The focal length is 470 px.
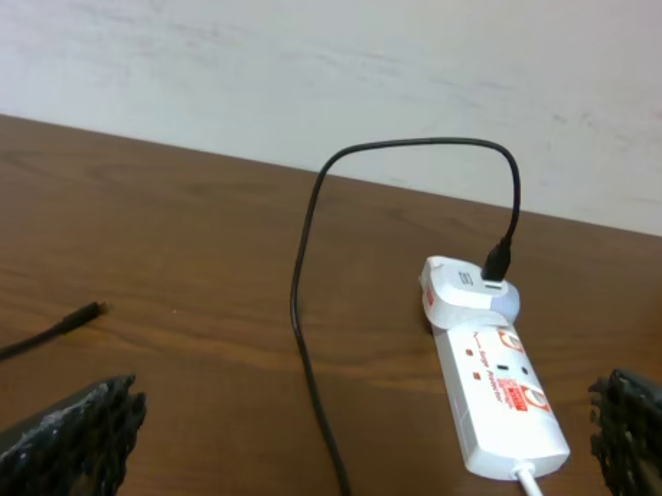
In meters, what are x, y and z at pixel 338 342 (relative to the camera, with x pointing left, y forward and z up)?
(-0.006, 0.358, -0.072)

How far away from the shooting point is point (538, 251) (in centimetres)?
54.7

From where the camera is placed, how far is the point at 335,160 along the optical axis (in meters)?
0.592

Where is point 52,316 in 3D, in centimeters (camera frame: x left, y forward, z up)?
(19.2, 33.3, -4.7)

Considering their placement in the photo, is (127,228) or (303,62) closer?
(127,228)

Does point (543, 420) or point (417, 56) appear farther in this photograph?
point (417, 56)

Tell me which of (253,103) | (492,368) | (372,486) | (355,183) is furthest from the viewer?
(355,183)

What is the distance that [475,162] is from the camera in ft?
1.982

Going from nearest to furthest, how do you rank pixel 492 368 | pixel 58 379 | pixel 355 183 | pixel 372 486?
pixel 372 486
pixel 58 379
pixel 492 368
pixel 355 183

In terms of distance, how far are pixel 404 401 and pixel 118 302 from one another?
0.725ft

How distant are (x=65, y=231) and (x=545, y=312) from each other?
0.447 meters

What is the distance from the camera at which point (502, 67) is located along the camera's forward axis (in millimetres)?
539

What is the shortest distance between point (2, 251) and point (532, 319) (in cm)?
45.6

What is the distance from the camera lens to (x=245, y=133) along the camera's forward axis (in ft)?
1.922

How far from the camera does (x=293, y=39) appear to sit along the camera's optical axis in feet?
1.734

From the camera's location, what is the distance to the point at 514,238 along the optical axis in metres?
0.565

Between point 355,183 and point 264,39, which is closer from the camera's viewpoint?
point 264,39

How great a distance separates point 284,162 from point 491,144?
0.262 m

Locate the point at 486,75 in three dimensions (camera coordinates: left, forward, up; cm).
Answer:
(-18.6, 54.5, 20.5)

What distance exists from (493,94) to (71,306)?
494mm

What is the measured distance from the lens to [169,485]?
0.246 m

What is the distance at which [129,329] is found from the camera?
0.334 meters
